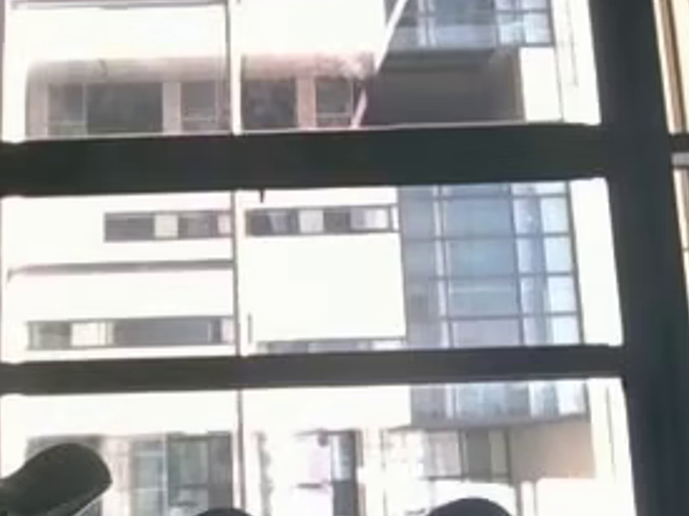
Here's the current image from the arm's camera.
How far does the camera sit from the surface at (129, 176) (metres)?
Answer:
2.70m
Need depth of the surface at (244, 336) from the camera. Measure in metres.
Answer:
2.64m
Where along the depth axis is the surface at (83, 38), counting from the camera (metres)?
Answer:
2.75m
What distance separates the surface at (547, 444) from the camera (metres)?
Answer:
2.60m
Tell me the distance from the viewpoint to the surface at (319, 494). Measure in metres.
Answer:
2.57m
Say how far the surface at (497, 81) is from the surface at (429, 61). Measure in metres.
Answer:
0.18m
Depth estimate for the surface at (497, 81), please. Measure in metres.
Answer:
2.78m
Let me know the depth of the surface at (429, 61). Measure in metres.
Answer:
2.79m
